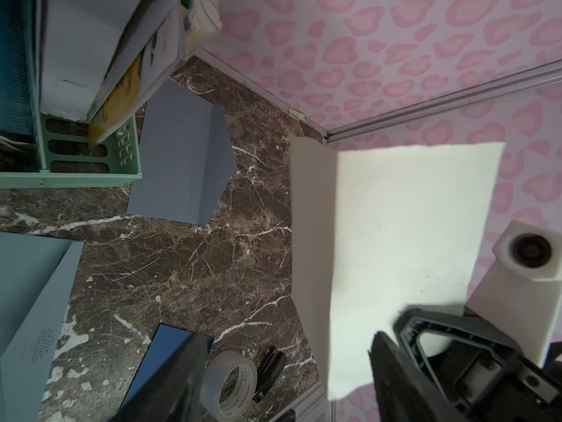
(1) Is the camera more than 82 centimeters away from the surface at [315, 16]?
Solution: no
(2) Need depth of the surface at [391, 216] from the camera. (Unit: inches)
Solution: 4.0 inches
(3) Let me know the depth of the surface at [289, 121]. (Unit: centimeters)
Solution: 62.8 centimeters
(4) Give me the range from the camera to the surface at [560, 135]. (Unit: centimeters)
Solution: 46.2 centimeters
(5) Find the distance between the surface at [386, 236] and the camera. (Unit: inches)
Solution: 4.2 inches
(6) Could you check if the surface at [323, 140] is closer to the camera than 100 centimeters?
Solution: yes
